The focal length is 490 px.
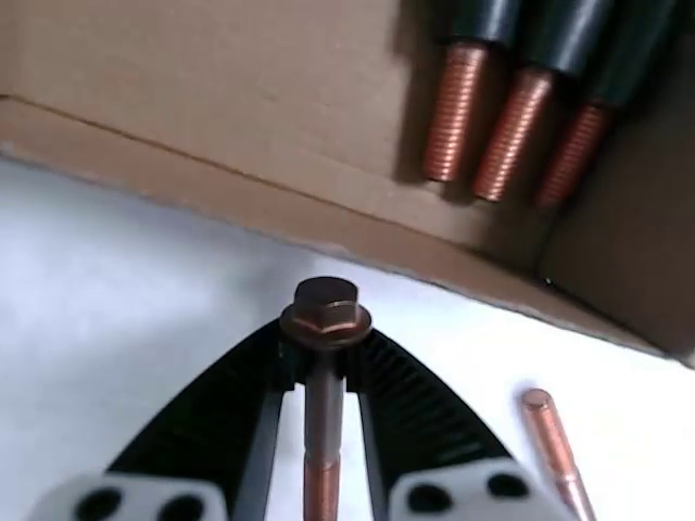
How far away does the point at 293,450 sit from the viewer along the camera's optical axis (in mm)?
155

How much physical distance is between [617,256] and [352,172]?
0.066 m

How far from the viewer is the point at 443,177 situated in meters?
0.123

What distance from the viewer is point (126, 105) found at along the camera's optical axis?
119mm

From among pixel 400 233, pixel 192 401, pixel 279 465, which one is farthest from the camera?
pixel 279 465

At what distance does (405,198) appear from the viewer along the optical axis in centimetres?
13.3

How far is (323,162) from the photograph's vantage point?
128mm

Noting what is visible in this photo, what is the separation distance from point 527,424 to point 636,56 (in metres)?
0.112

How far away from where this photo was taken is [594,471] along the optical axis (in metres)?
0.169

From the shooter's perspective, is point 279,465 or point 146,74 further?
point 279,465

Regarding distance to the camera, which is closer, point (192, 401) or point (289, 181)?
point (192, 401)

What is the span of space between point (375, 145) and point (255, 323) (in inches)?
2.42

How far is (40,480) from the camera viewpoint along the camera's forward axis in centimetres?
14.9

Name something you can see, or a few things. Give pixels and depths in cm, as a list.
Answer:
- cardboard box (205, 75): 11.9 cm
- bolt (326, 318): 11.4 cm

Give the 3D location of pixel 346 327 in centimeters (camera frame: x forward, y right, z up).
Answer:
(11.7, 0.0, -1.5)

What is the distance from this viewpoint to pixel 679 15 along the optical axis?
0.363ft

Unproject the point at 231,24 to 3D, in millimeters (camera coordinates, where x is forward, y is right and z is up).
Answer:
(117, -27, 56)

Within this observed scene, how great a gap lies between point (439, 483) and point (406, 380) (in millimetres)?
33
